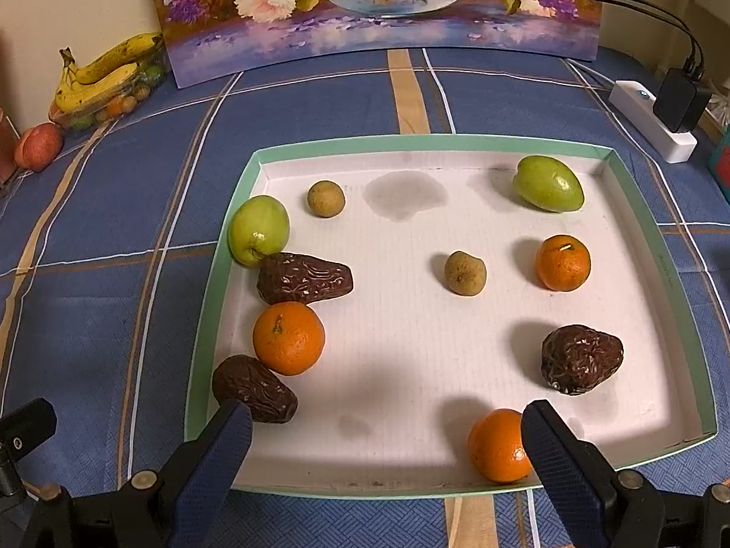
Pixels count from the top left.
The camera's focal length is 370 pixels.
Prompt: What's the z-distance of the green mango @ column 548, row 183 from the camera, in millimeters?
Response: Its depth is about 217 millimeters.

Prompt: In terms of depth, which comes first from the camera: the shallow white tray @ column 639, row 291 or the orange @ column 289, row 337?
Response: It's the orange.

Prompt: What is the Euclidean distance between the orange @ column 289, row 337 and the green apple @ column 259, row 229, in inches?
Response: The distance is about 2.8 inches.

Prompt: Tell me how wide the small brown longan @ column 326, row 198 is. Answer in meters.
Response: Somewhere near 0.026 meters.

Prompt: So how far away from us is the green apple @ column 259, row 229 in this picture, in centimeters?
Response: 20.5 centimeters from the camera.

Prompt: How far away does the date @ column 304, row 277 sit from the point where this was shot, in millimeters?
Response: It's roughly 199 millimeters from the lens.

